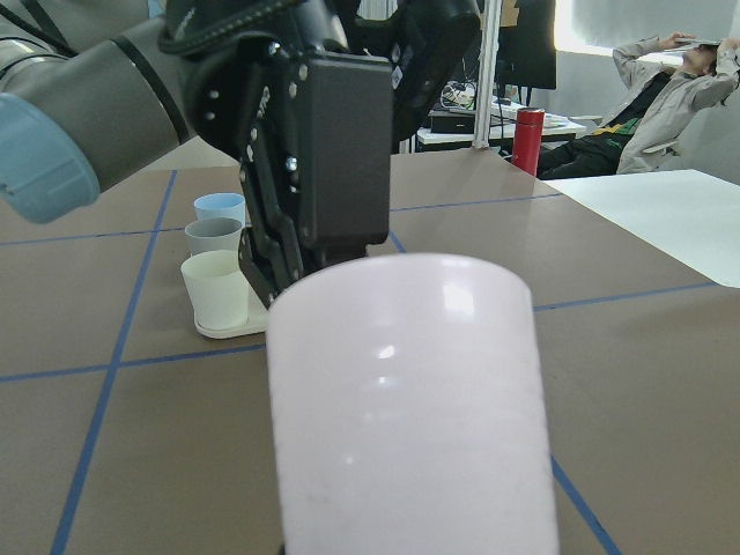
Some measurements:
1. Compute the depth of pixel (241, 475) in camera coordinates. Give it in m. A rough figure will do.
The camera sees pixel (241, 475) at a depth of 0.45 meters.
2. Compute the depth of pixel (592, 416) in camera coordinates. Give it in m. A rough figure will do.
The camera sees pixel (592, 416) at a depth of 0.51 meters.
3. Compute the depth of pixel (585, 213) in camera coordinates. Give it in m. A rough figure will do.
The camera sees pixel (585, 213) at a depth of 1.00 meters.
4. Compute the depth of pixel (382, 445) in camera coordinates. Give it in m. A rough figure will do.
The camera sees pixel (382, 445) at a depth of 0.11 meters.
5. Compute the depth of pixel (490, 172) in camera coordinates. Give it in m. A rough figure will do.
The camera sees pixel (490, 172) at a depth of 1.24 meters.
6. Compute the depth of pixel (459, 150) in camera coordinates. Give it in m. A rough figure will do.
The camera sees pixel (459, 150) at a depth of 1.42 meters.
